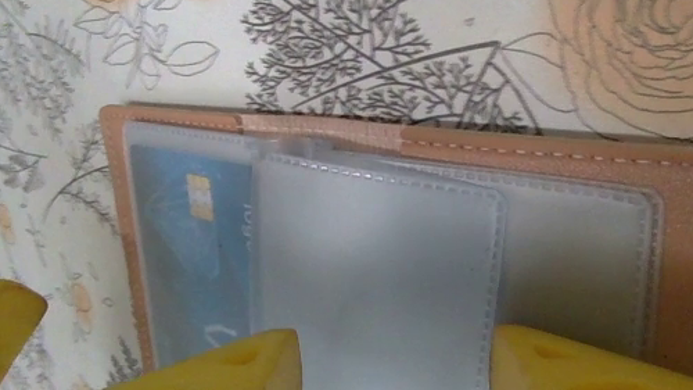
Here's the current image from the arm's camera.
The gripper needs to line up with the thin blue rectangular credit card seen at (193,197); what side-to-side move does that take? left by 5.3 cm
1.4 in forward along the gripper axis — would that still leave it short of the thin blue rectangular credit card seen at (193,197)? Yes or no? yes
